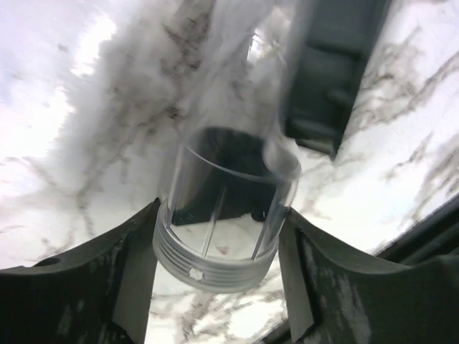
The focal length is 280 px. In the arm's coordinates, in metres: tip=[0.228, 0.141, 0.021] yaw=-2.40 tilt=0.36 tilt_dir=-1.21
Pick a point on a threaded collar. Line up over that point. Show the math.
Threaded collar: pixel (215, 275)
Spot straight below the gripper: (219, 210)
Offset right in the image ≈ -0.007 m
Offset up in the image ≈ -0.006 m
Image right, in the arm's axes = (cos(yaw), sin(yaw)) = (cos(-2.40), sin(-2.40)) = (-0.737, -0.675)
Image up, in the arm's axes = (-sin(yaw), cos(yaw)) = (0.675, -0.737)
Move = offset right × image right + offset up × image up = -0.007 × (-0.737, -0.675) + (-0.006) × (0.675, -0.737) = (0.001, 0.009) m
Target = tip + move = (0.228, 0.141) + (0.001, 0.009) = (0.229, 0.150) m
Distance to move = √(0.001² + 0.009²) = 0.009 m
Lined up before moving (within 0.02 m)? 0.009 < 0.02, so yes
